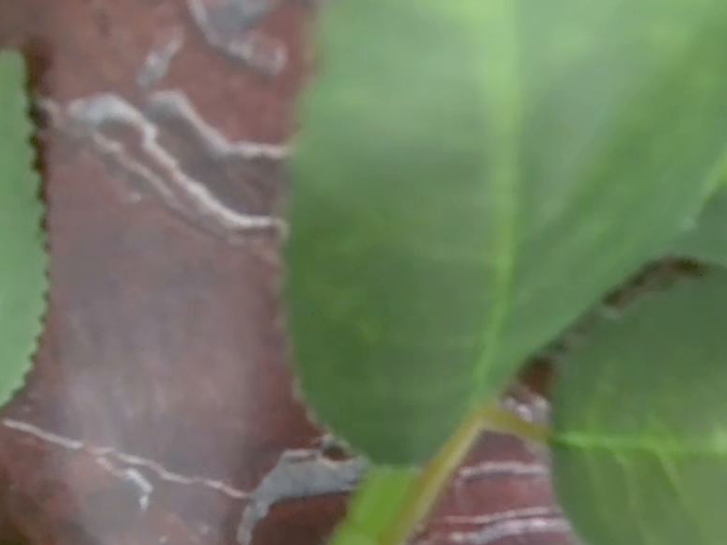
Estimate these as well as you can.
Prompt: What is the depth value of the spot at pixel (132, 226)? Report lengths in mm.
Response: 69 mm.

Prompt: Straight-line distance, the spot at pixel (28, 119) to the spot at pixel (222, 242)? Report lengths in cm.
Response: 2.3 cm.

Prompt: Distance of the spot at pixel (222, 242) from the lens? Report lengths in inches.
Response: 2.7 in.

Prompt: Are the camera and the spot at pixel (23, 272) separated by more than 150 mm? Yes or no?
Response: No.

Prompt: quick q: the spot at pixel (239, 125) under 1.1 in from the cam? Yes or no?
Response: No.

